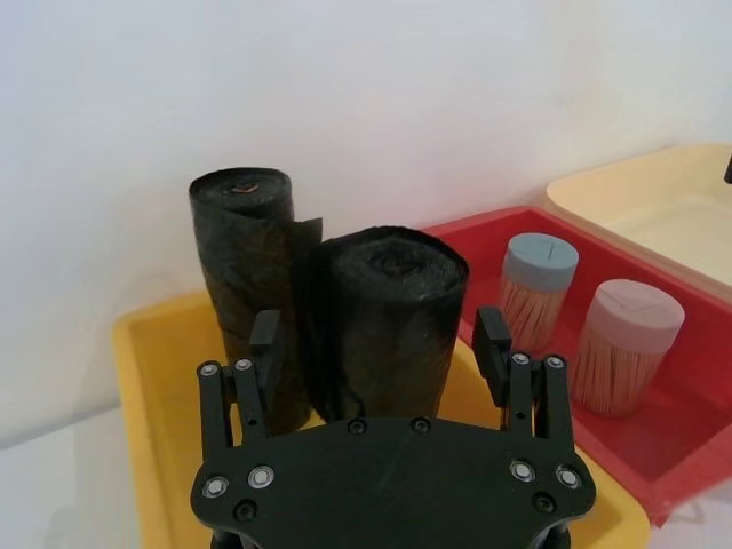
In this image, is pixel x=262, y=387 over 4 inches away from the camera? yep
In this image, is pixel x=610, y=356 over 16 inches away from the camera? nope
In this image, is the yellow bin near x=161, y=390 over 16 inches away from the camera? nope
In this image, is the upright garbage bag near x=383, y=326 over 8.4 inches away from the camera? nope
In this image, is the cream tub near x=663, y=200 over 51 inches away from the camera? nope
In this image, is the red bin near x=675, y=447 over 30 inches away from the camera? nope
